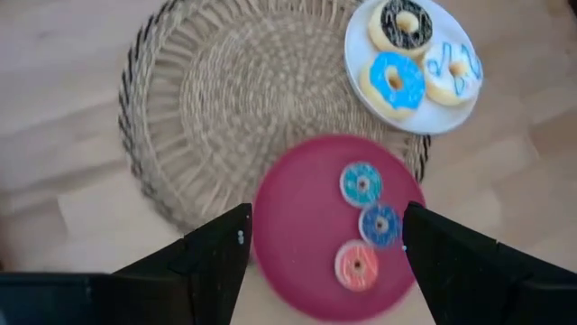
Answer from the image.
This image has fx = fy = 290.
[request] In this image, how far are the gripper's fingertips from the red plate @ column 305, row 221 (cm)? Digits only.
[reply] 21.1
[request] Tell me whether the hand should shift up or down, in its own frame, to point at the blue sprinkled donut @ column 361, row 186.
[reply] down
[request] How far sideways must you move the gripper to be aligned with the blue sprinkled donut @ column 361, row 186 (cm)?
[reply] 6.8 right
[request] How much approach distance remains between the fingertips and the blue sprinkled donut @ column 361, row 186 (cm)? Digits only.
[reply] 20.3
